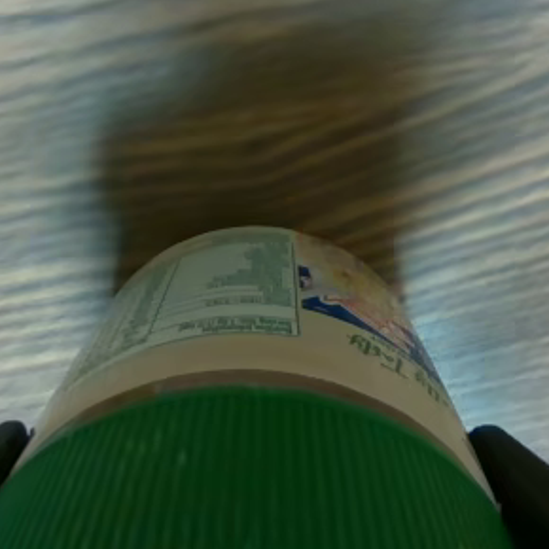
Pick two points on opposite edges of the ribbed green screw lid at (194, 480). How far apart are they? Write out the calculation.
Real size ≈ 5.4 cm
Edges: (8, 480), (474, 480)
Apparent size = 474 - 8 = 466 px
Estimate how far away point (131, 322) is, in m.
0.09
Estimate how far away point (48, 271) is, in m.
0.13
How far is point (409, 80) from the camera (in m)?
0.11
